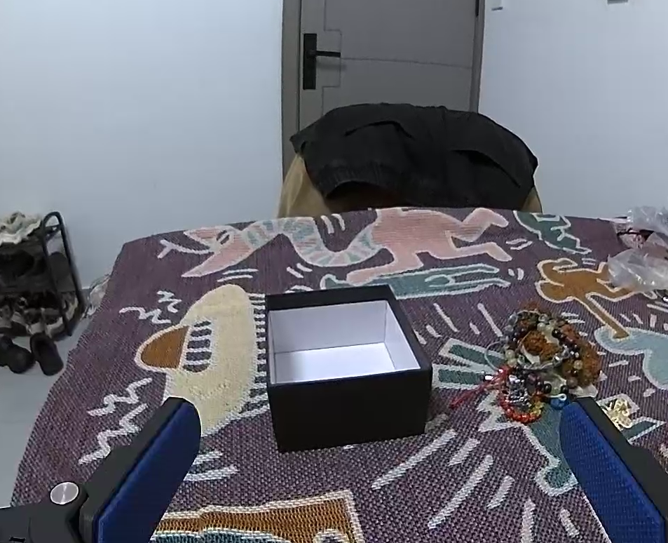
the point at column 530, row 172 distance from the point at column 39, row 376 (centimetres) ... 179.6
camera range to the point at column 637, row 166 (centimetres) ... 97.2
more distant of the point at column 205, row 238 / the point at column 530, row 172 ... point at column 530, row 172
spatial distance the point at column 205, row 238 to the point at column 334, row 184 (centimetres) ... 27.0
